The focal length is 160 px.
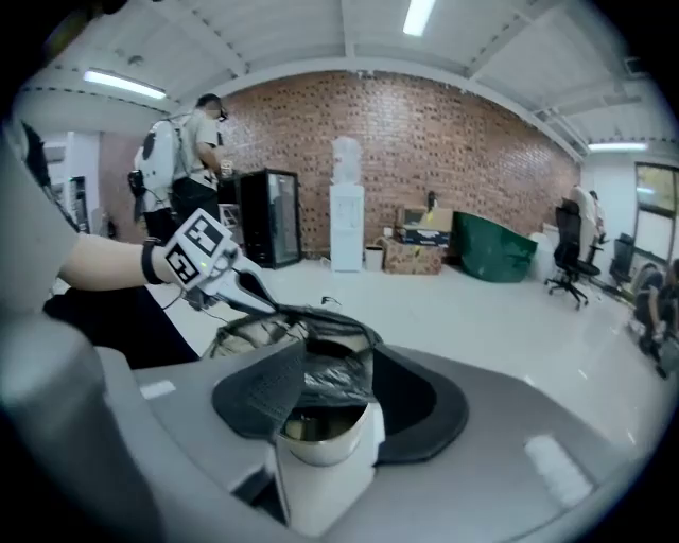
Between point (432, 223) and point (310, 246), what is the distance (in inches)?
57.84

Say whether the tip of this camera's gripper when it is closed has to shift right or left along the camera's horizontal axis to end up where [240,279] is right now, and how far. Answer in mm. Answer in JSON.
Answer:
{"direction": "left", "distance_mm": 160}

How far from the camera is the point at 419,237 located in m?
1.521

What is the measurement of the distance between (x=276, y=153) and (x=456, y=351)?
2524 millimetres

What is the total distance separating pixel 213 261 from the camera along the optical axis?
183mm

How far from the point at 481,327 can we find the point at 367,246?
139.2 centimetres

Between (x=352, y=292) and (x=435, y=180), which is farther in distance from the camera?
(x=435, y=180)

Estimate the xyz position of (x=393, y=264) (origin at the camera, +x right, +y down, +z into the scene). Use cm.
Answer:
(56.2, -1.1, 161.8)

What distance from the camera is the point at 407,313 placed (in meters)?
0.995

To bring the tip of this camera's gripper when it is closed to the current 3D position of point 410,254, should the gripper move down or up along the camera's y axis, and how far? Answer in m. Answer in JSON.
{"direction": "up", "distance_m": 0.173}

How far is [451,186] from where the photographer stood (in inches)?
65.58

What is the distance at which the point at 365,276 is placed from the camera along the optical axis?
160.1 cm

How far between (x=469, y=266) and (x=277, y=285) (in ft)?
6.878

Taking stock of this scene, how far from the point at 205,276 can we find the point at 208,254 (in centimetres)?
3.2

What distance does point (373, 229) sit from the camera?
1945mm

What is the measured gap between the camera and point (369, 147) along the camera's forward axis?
1613mm

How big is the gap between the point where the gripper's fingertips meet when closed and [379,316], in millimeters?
952

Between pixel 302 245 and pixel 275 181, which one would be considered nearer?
pixel 275 181

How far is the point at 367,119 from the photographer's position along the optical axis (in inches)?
58.60

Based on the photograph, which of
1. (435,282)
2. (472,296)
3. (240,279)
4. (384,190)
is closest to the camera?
(240,279)

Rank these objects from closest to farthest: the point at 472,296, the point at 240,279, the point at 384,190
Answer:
1. the point at 240,279
2. the point at 472,296
3. the point at 384,190

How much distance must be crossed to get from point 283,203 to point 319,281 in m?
0.990

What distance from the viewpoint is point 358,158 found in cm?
138.8

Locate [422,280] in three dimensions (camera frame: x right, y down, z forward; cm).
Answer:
(83.4, 14.8, 148.8)

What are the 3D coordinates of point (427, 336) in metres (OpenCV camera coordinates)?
(0.488, 0.395, 0.783)

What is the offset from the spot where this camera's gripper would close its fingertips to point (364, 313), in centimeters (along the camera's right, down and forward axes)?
(17.2, 25.8, 90.4)

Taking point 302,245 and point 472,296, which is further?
point 302,245
